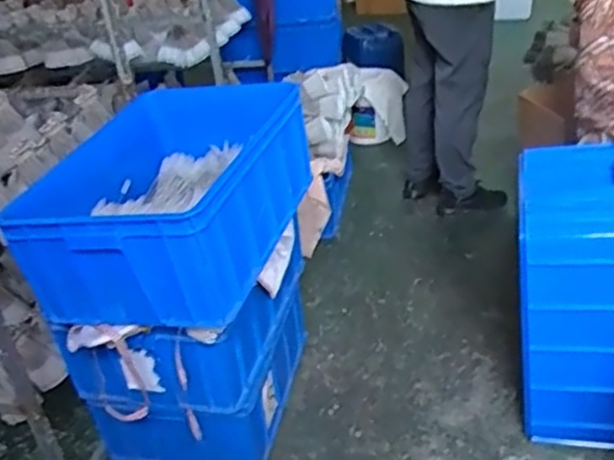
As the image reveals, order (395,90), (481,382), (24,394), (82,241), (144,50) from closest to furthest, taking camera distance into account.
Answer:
1. (82,241)
2. (24,394)
3. (481,382)
4. (144,50)
5. (395,90)

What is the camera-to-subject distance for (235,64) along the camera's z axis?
261.2cm

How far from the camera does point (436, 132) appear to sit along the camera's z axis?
2110 mm

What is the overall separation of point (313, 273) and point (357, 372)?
0.45 metres

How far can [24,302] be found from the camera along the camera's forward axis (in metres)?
1.64

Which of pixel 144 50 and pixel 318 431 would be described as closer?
pixel 318 431

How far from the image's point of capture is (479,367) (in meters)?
1.71

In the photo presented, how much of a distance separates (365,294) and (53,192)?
1.05 metres

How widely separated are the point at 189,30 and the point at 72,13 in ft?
1.21

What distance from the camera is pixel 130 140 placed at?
4.842ft

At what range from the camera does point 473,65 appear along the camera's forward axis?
6.379 feet

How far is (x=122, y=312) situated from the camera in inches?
47.26

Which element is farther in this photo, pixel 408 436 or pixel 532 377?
pixel 408 436

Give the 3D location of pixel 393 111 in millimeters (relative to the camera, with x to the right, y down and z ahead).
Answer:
(346, -471, 2685)

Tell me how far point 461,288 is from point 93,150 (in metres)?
1.15

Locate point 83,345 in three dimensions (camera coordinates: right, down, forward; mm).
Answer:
(-392, 203, 1192)

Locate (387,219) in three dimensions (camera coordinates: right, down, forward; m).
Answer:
(0.278, -0.036, 2.313)

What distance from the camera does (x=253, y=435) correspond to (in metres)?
1.50

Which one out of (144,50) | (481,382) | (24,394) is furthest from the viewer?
(144,50)

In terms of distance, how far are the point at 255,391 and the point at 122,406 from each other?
0.28m

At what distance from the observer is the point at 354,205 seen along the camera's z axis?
237.9 cm

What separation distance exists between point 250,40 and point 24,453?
166.6cm

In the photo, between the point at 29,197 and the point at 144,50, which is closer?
the point at 29,197
